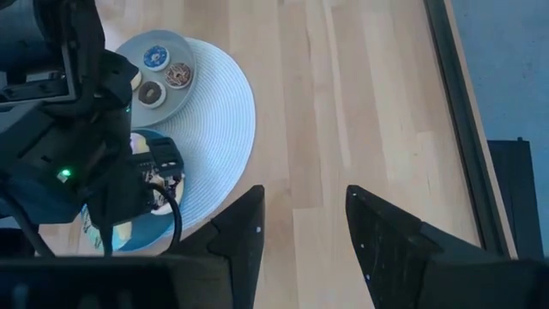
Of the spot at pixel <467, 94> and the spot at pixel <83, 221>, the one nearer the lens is the spot at pixel <467, 94>.
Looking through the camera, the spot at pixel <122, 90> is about 243 millimetres away.
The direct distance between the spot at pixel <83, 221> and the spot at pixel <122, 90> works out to 354 millimetres.
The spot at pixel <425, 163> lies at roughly 398 millimetres from the camera.
